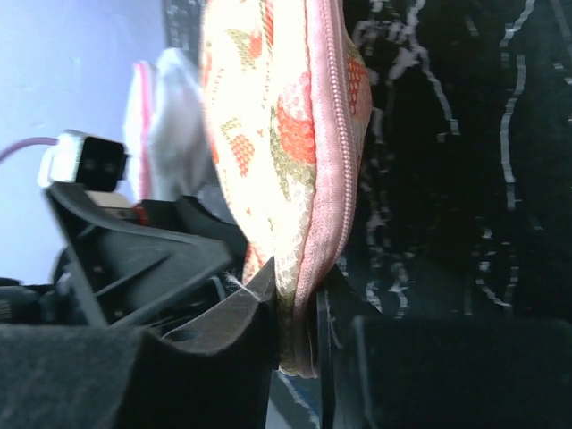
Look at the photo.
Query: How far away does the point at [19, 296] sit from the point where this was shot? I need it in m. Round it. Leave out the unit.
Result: 0.28
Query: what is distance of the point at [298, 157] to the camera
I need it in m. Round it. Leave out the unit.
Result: 0.10
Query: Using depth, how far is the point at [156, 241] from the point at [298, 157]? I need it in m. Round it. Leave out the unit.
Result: 0.16
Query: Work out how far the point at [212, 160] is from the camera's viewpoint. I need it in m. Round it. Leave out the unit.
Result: 0.41
